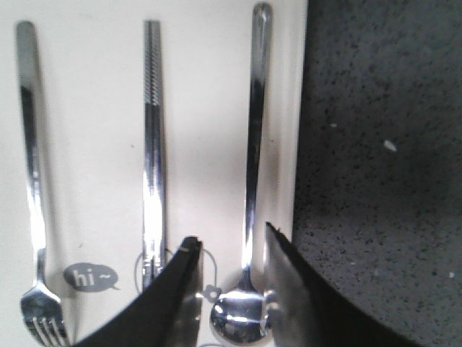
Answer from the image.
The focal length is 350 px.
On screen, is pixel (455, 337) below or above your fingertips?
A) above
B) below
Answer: B
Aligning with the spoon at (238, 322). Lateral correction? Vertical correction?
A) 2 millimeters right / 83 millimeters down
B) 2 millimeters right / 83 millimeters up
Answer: A
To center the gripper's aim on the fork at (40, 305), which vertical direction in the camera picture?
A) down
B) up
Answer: A
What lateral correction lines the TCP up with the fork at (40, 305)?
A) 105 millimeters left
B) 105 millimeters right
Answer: A
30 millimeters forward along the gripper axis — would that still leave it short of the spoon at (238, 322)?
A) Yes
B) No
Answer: A
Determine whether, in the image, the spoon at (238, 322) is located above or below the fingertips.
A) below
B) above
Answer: A
